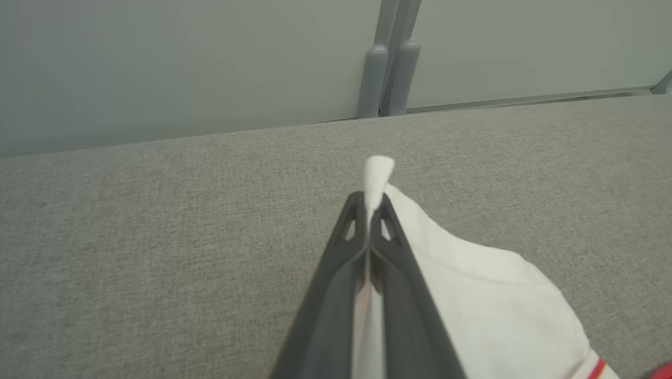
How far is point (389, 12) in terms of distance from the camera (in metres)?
0.412

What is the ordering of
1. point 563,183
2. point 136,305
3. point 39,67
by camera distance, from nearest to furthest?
point 136,305, point 563,183, point 39,67

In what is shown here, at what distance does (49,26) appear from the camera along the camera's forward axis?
1.058 ft

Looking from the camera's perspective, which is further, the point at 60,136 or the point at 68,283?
the point at 60,136

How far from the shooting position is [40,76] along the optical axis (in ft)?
1.181

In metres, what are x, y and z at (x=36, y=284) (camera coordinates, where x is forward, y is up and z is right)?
(0.135, -0.041, -0.129)

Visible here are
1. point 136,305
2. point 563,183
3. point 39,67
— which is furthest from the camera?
point 39,67

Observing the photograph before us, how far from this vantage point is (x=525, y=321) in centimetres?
13.2

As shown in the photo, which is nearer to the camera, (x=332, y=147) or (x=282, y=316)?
(x=282, y=316)

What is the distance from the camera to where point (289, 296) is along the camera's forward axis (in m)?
0.137

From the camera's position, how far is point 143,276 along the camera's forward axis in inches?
5.49

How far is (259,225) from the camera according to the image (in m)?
0.157

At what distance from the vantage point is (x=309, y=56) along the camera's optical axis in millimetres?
439

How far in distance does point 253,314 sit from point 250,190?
6.5 cm

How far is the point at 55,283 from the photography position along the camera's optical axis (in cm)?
13.6

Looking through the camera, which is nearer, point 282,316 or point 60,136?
point 282,316

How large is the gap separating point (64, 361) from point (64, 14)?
0.364 meters

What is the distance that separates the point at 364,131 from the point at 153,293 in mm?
146

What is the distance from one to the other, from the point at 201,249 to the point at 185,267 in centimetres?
1.0

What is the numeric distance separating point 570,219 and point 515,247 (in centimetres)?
4.6

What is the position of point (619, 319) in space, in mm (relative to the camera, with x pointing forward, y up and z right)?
(135, -63, 136)

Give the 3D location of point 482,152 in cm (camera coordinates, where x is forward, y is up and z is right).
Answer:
(19.9, 2.5, 9.8)

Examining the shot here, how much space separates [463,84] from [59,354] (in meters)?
0.601
